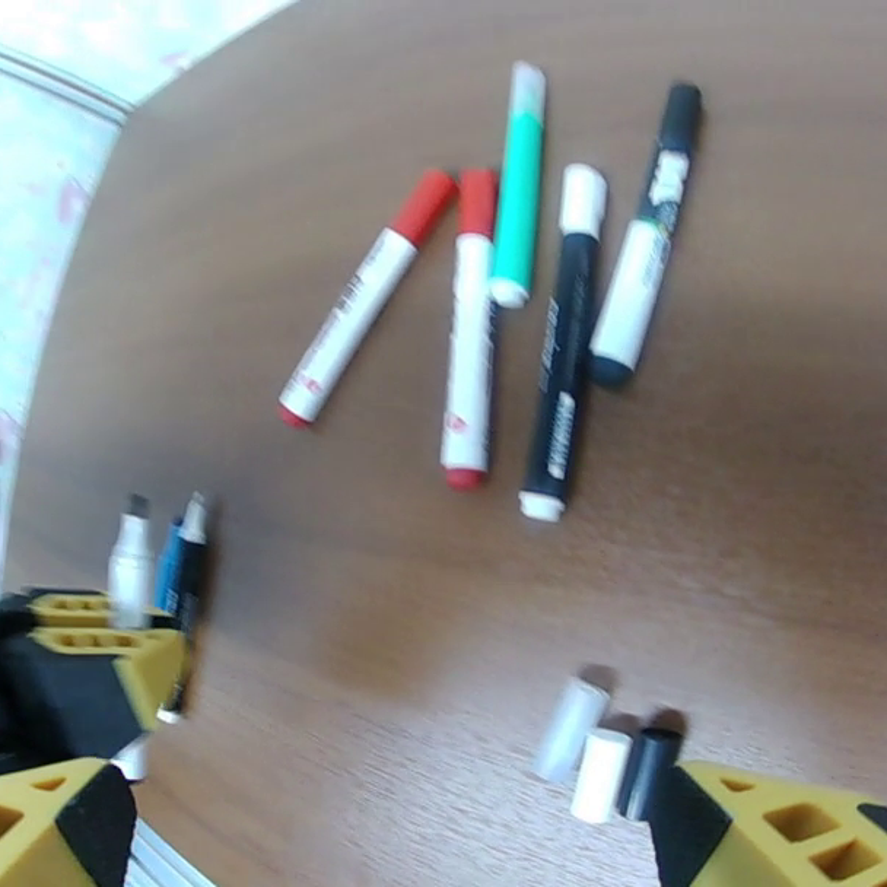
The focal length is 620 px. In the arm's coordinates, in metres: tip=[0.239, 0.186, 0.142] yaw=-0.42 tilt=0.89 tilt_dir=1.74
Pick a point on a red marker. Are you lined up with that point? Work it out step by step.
Red marker: pixel (469, 365)
Spot straight below the gripper: (632, 699)
Gap right in the image ≈ -0.052 m
Gap up in the image ≈ 0.129 m
Image right, in the arm's axes = (cos(yaw), sin(yaw)) = (cos(-0.42), sin(-0.42)) = (0.913, -0.408)
Image up, in the arm's axes = (-sin(yaw), cos(yaw)) = (0.408, 0.913)
Move = gap right × image right + gap up × image up = -0.052 × (0.913, -0.408) + 0.129 × (0.408, 0.913) = (0.005, 0.139) m
Goal = tip + move = (0.239, 0.186) + (0.005, 0.139) = (0.244, 0.325) m
Distance to move = √(0.005² + 0.139²) = 0.139 m
Lined up (within 0.02 m)? 0.139 ≥ 0.02, so no
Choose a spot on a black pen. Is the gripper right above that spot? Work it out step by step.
Black pen: pixel (582, 188)
Spot straight below the gripper: (632, 699)
Gap right in the image ≈ 0.008 m (as if seen from straight overhead; perspective puts the point's pixel left of the landing spot)
Gap up in the image ≈ 0.195 m
Image right, in the arm's axes = (cos(yaw), sin(yaw)) = (cos(-0.42), sin(-0.42)) = (0.913, -0.408)
Image up, in the arm's axes = (-sin(yaw), cos(yaw)) = (0.408, 0.913)
Move = gap right × image right + gap up × image up = 0.008 × (0.913, -0.408) + 0.195 × (0.408, 0.913) = (0.087, 0.175) m
Goal = tip + move = (0.239, 0.186) + (0.087, 0.175) = (0.326, 0.361) m
Distance to move = √(0.087² + 0.175²) = 0.195 m
Lined up (within 0.02 m)? 0.195 ≥ 0.02, so no
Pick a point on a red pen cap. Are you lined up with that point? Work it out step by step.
Red pen cap: pixel (416, 219)
Spot straight below the gripper: (632, 699)
Gap right in the image ≈ -0.074 m
Gap up in the image ≈ 0.212 m
Image right, in the arm's axes = (cos(yaw), sin(yaw)) = (cos(-0.42), sin(-0.42)) = (0.913, -0.408)
Image up, in the arm's axes = (-sin(yaw), cos(yaw)) = (0.408, 0.913)
Move = gap right × image right + gap up × image up = -0.074 × (0.913, -0.408) + 0.212 × (0.408, 0.913) = (0.019, 0.224) m
Goal = tip + move = (0.239, 0.186) + (0.019, 0.224) = (0.258, 0.410) m
Distance to move = √(0.019² + 0.224²) = 0.225 m
Lined up (within 0.02 m)? 0.225 ≥ 0.02, so no
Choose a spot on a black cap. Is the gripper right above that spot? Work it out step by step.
Black cap: pixel (684, 102)
Spot straight below the gripper: (632, 699)
Gap right in the image ≈ 0.064 m
Gap up in the image ≈ 0.228 m
Image right, in the arm's axes = (cos(yaw), sin(yaw)) = (cos(-0.42), sin(-0.42)) = (0.913, -0.408)
Image up, in the arm's axes = (-sin(yaw), cos(yaw)) = (0.408, 0.913)
Move = gap right × image right + gap up × image up = 0.064 × (0.913, -0.408) + 0.228 × (0.408, 0.913) = (0.151, 0.182) m
Goal = tip + move = (0.239, 0.186) + (0.151, 0.182) = (0.390, 0.368) m
Distance to move = √(0.151² + 0.182²) = 0.236 m
Lined up (within 0.02 m)? 0.236 ≥ 0.02, so no
